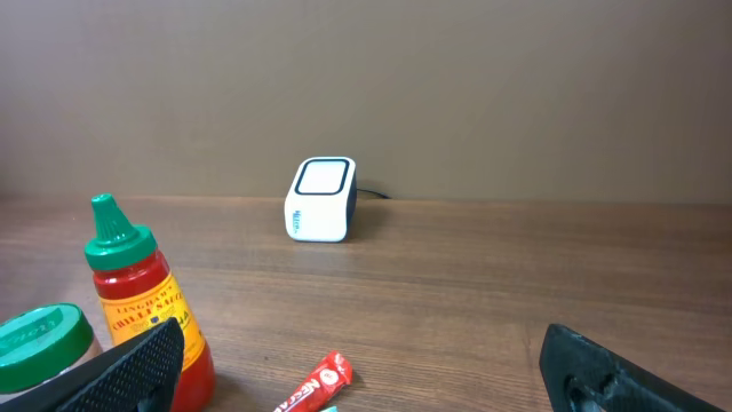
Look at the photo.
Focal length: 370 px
What would the camera-frame (x forward, y left, z up) coordinates of the sachet be, in cm, if you shifted the origin to the gripper's fingertips? 18.9, 3.9, -11.0
camera frame is x forward, y left, z up. where is the bottle, in cm? 24.3, 14.4, -6.5
Express the jar lid's location in a fingertip-centered frame whose axes match the camera (x forward, y left, z up). Units: cm. 16.8, 22.9, -6.0
Along the camera's axes (x forward, y left, z up), how many cm is the scanner from the gripper's fingertips in x, in y, and in z? Make each value positive if it lies on that axis's positive side of the fingertips. 41.8, 6.0, 4.2
